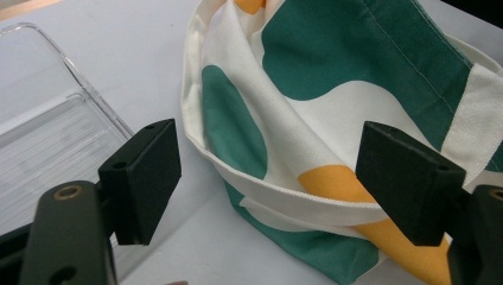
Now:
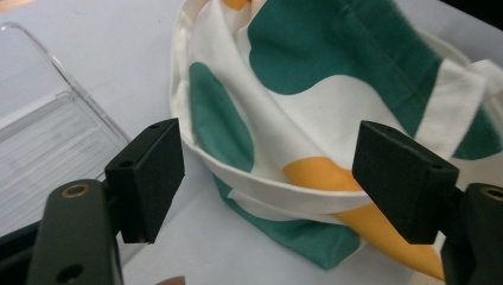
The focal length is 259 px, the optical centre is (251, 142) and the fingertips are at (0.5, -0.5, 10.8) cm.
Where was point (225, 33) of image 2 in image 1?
[240, 36]
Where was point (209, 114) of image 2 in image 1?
[221, 118]
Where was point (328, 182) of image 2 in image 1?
[346, 192]
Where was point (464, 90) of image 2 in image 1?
[498, 97]
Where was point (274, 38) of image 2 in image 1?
[289, 42]
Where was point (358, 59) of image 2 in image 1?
[378, 65]
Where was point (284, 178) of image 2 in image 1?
[299, 187]
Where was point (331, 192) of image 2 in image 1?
[350, 203]
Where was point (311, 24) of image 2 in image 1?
[330, 28]
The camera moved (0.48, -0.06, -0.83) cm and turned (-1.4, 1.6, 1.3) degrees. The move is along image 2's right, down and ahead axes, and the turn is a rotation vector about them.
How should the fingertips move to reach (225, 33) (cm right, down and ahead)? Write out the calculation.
In image 1: (240, 36)
Lens distortion: small
With the camera's turn undone = (240, 36) rotated by (1.4, -1.6, -1.3) degrees = (230, 29)
Parallax in x = 230 - 225 = 5 px, too small to triangulate
Depth ~ 21.8 cm
Right of the camera = (x - centre x) * depth / focal length = (225 - 251) * 21.8 / 259 = -2.2 cm
Down from the camera = (y - centre y) * depth / focal length = (33 - 142) * 21.8 / 259 = -9.2 cm
Offset = (right, down, depth) - fingertips = (-2.2, -9.2, 21.8) - (0.5, -0.5, 10.8) = (-2.7, -8.7, 11.0) cm
Is that point where the fingertips would close? no
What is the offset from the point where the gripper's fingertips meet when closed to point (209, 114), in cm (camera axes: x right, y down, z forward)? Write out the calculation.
In image 1: (221, 118)
Lens distortion: small
With the camera's turn undone = (221, 118) rotated by (1.4, -1.6, -1.3) degrees = (213, 112)
Parallax in x = 213 - 209 = 4 px, too small to triangulate
Depth ~ 21.5 cm
Right of the camera = (x - centre x) * depth / focal length = (209 - 251) * 21.5 / 259 = -3.5 cm
Down from the camera = (y - centre y) * depth / focal length = (114 - 142) * 21.5 / 259 = -2.3 cm
Offset = (right, down, depth) - fingertips = (-3.5, -2.3, 21.5) - (0.5, -0.5, 10.8) = (-4.0, -1.8, 10.7) cm
Is that point where the fingertips would close? no
